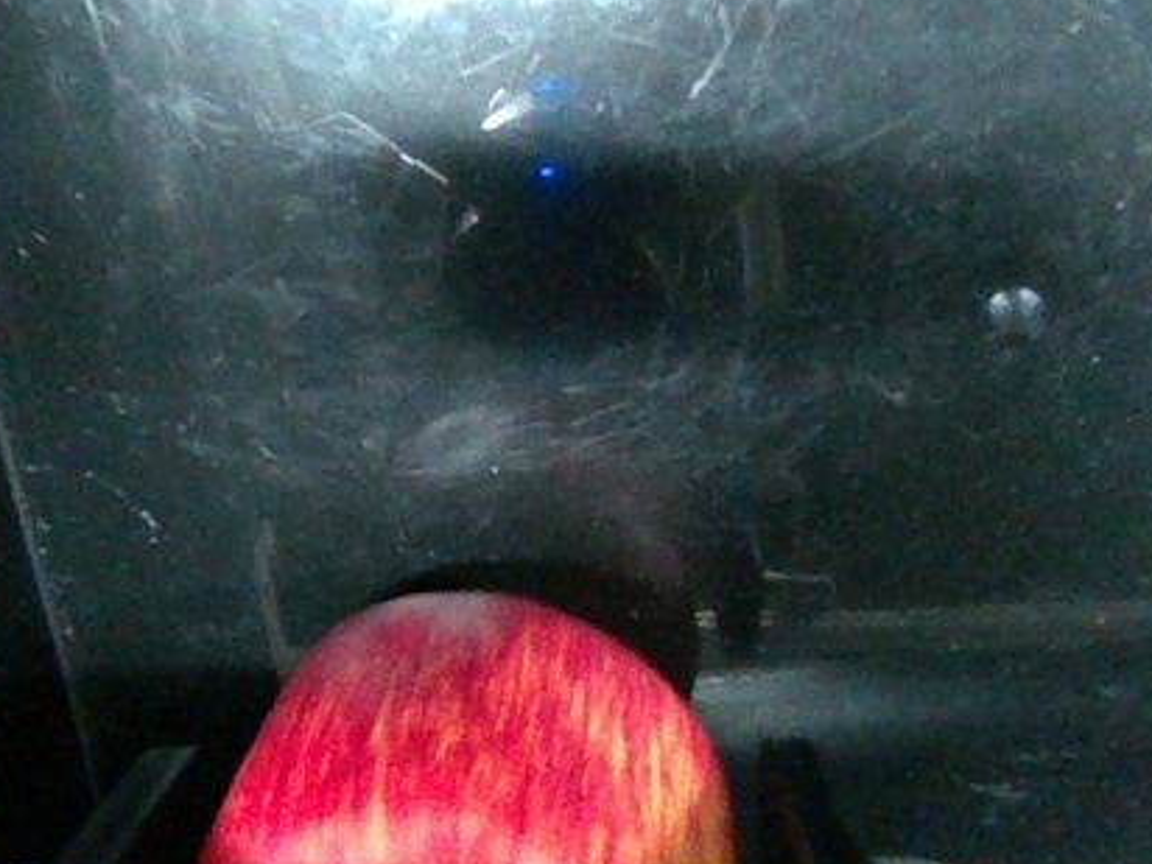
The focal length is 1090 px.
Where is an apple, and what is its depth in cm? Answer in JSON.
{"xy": [473, 826], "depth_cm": 12.0}
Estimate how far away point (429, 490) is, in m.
0.16
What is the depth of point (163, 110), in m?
0.14
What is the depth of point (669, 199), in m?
0.15
